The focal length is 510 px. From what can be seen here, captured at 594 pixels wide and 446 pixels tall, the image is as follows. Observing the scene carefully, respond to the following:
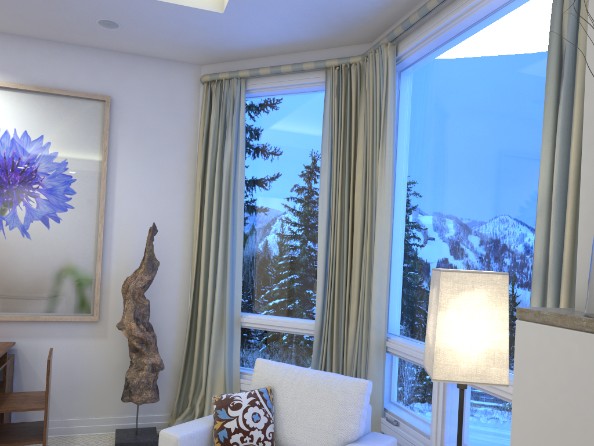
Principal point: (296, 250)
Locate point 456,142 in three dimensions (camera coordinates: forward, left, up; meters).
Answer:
(2.32, -0.72, 0.49)

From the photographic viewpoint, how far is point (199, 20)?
9.36 ft

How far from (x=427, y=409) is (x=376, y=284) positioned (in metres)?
0.68

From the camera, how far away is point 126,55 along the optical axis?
3393mm

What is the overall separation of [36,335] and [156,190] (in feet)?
3.92

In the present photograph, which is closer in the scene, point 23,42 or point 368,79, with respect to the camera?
point 368,79

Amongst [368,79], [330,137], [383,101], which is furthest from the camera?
[330,137]

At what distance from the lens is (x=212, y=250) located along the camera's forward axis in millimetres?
3351

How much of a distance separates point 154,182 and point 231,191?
1.84 ft

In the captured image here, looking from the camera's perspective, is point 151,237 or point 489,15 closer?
point 489,15

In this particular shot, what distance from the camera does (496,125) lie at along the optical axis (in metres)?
2.07

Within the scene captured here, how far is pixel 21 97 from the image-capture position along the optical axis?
3.19 m

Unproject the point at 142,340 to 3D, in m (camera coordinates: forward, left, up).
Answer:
(3.18, 0.95, -0.55)

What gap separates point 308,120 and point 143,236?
1.33 metres

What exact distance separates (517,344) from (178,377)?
2.79 metres

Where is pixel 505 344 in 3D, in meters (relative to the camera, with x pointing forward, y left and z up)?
(1.44, -0.58, -0.26)

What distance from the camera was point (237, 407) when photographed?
2279 millimetres

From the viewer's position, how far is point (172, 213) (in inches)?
138

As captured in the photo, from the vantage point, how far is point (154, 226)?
3.25 metres

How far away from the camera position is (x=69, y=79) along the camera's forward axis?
329cm

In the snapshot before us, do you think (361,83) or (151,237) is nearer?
(361,83)

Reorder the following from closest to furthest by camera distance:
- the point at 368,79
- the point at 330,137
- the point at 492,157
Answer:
the point at 492,157
the point at 368,79
the point at 330,137

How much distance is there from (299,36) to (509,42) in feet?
4.43
